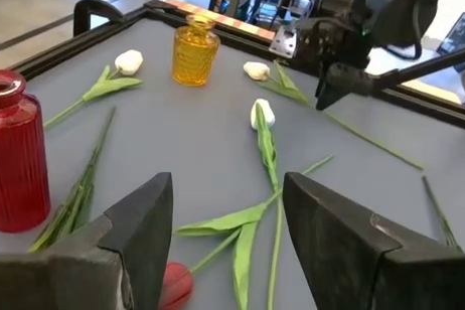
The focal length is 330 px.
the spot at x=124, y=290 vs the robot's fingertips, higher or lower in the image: lower
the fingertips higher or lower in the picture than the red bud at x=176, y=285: higher
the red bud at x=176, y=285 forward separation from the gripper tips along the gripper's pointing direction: 9.6 centimetres
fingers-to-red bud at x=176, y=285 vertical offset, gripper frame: 13.8 centimetres down
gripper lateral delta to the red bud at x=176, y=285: 2.7 centimetres left
